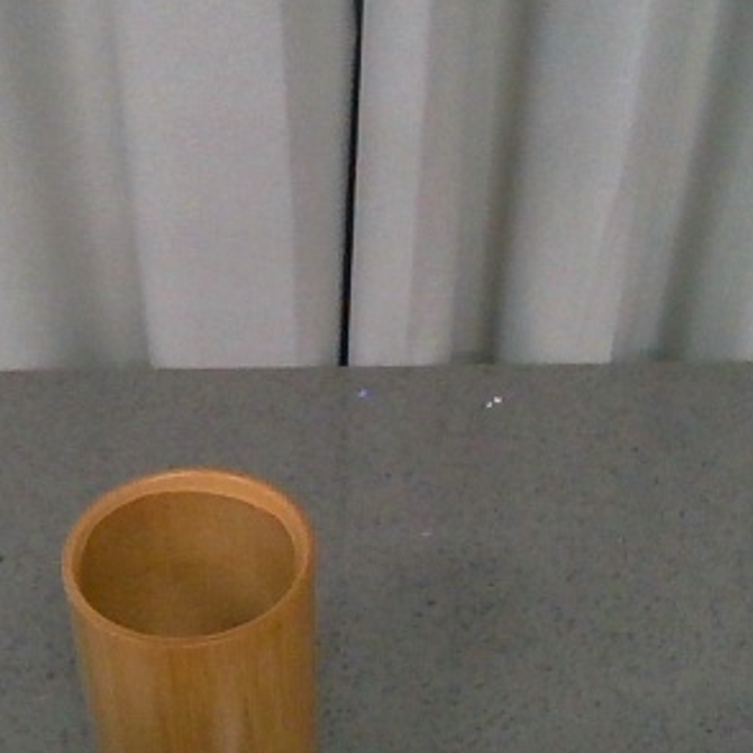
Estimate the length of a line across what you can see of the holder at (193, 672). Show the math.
Real span ≈ 7.5 cm
Edge pixels: (86, 684), (316, 677)
Span in pixels = sqrt((316 - 86)^2 + (684 - 677)^2) = 230 px
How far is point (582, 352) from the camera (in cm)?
66.7
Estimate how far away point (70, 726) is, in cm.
42.4
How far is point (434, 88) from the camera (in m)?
0.565
